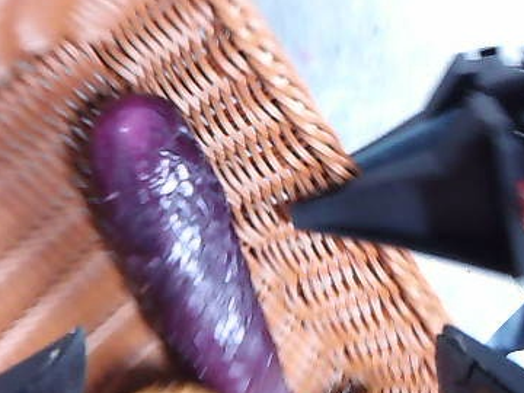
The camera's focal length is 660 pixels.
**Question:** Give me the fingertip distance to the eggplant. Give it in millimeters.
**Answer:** 109

